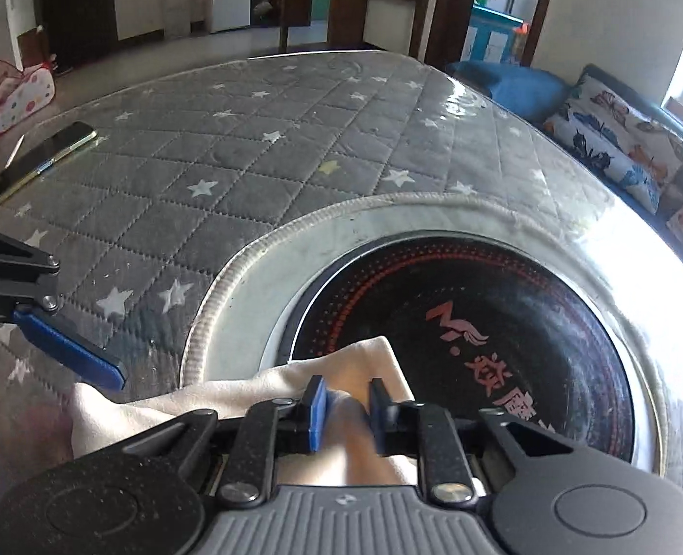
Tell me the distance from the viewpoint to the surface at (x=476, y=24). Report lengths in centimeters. 237.0cm
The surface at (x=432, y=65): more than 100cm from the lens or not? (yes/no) Yes
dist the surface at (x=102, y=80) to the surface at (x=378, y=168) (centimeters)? 392.9cm
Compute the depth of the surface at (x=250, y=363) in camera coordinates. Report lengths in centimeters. 18.4cm
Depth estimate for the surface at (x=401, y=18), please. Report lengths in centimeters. 223.4cm
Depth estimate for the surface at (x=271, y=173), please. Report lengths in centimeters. 29.2cm
